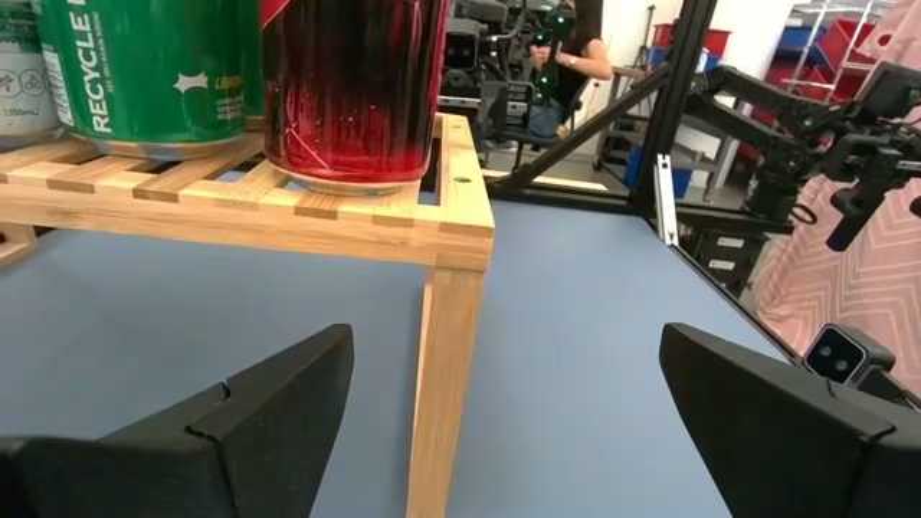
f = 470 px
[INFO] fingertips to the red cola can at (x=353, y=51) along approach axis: 0.07 m
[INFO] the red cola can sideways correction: 0.05 m left
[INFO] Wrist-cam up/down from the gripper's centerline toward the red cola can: Up
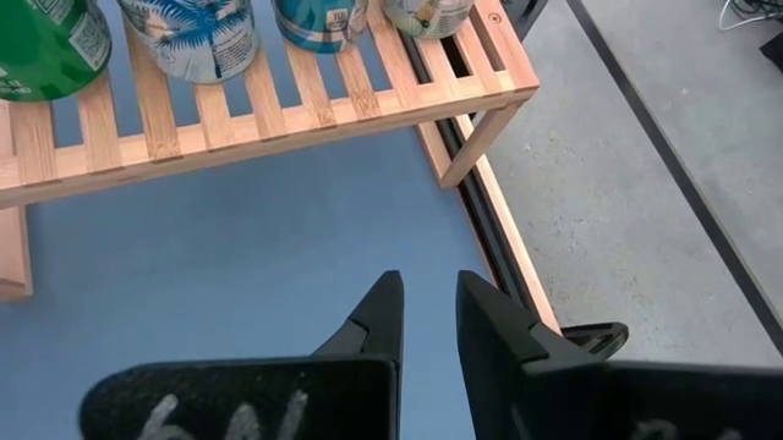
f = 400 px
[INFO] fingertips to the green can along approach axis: 0.08 m
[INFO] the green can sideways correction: 0.16 m left
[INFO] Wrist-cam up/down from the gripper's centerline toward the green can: Up
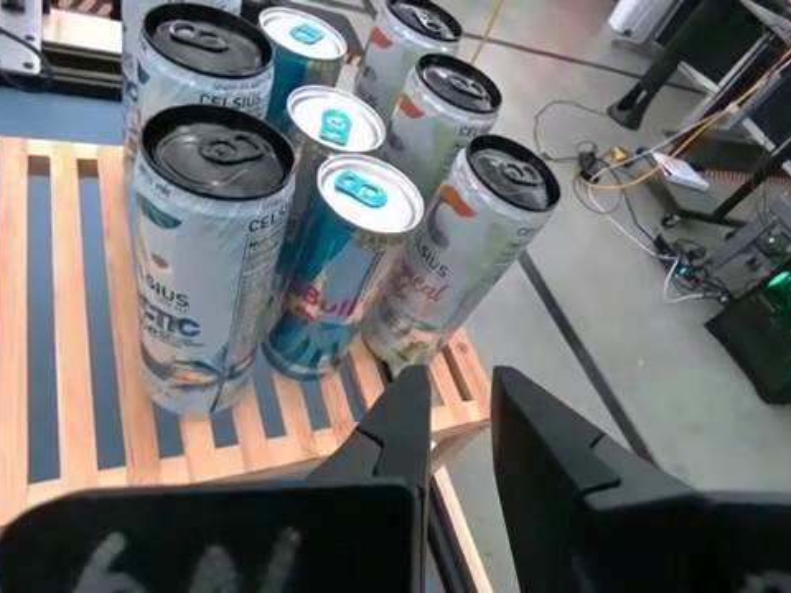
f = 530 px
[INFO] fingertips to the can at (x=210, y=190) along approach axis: 0.09 m
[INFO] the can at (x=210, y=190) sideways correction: 0.08 m left
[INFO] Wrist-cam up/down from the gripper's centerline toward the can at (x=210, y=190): Up
